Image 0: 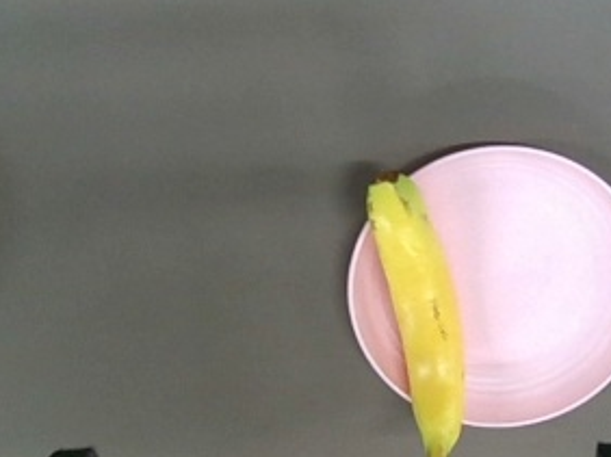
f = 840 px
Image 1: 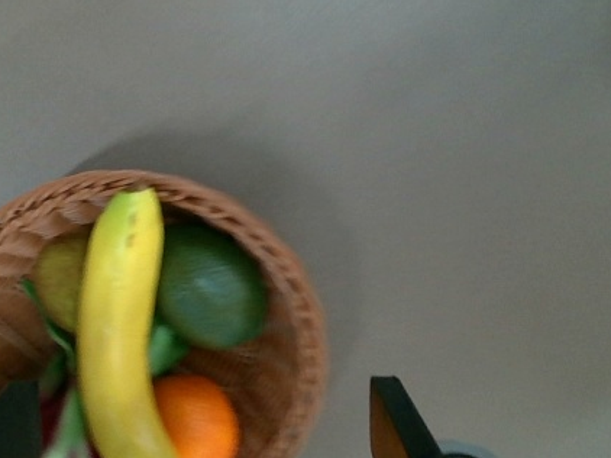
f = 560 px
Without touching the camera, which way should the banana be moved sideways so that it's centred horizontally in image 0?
left
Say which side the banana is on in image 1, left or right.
left
